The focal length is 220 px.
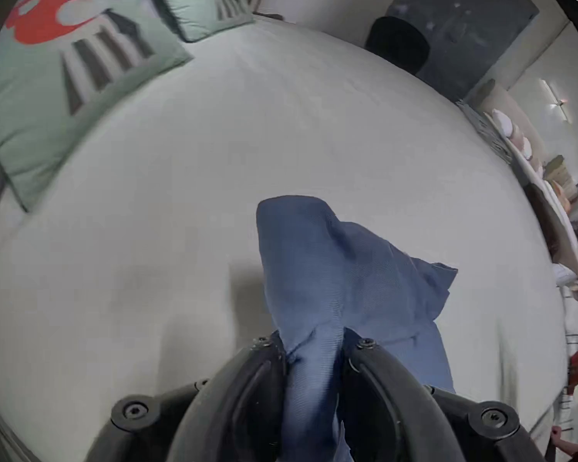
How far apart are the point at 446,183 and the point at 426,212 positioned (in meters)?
0.135

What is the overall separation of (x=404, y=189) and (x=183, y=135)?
1.017ft

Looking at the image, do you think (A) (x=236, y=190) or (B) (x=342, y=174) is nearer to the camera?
(A) (x=236, y=190)

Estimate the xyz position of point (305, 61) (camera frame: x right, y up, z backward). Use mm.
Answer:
(25, 428, -448)

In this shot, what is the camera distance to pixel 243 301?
172 mm

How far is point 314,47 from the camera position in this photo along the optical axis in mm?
545

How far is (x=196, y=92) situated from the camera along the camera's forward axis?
0.284 meters

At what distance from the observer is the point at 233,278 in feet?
0.586

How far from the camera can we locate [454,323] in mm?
202

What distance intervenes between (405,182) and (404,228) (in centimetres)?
9.3

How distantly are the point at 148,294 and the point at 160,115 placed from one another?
236 mm

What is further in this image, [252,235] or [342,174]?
[342,174]

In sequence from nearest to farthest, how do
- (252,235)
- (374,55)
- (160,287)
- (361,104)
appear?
(160,287)
(252,235)
(361,104)
(374,55)

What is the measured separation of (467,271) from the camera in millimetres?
248

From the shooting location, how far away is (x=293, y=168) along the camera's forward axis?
251 mm

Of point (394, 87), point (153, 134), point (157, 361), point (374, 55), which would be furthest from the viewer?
point (374, 55)

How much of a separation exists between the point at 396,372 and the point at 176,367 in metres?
0.157

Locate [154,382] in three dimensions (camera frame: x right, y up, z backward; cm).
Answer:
(-11.0, -11.4, -12.4)

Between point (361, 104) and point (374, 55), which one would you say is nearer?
point (361, 104)

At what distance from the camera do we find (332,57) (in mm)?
528

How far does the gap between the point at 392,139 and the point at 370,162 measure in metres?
0.116

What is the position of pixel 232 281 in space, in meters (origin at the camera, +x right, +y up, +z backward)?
(-0.048, -0.041, -0.177)

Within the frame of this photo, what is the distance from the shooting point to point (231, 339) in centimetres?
15.6
